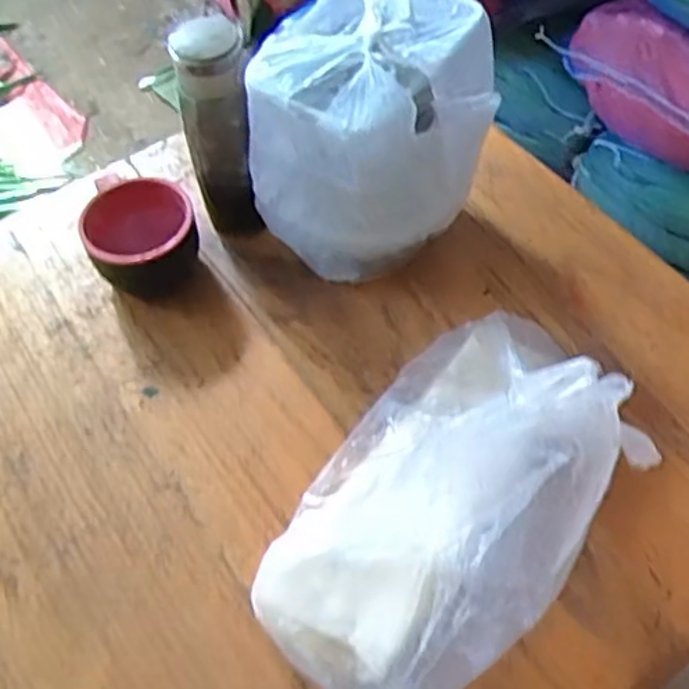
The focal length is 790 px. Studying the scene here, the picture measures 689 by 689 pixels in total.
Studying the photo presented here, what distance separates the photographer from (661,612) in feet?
1.769

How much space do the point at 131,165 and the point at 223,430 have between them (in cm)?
31.6

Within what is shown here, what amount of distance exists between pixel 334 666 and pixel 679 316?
421 millimetres

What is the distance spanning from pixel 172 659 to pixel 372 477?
0.601 feet

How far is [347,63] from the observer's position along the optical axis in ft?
1.882

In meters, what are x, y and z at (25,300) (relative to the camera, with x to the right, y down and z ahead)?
(-0.286, -0.040, 0.704)

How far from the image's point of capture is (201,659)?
1.749 ft

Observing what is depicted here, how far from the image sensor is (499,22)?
109.2 centimetres

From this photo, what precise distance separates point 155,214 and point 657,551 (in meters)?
0.474

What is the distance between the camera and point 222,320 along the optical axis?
684mm

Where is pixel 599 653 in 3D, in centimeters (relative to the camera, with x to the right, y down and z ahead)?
(16.9, 20.5, 52.2)

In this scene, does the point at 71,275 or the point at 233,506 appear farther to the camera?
the point at 71,275

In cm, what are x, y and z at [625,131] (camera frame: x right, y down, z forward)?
(37.4, -28.3, 104.9)

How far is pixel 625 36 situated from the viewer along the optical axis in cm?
97.0

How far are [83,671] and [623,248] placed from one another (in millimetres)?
563

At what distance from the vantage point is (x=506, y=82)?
1135 mm

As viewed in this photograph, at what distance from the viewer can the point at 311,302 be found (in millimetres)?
688

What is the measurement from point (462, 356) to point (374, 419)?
0.273 feet

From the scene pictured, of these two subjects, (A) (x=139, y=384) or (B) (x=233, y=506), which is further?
(A) (x=139, y=384)

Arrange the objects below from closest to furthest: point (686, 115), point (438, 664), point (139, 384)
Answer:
1. point (438, 664)
2. point (139, 384)
3. point (686, 115)

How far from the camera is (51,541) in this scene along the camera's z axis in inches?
22.76

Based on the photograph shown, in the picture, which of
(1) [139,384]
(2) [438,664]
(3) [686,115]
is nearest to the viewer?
(2) [438,664]

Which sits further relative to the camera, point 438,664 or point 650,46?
point 650,46
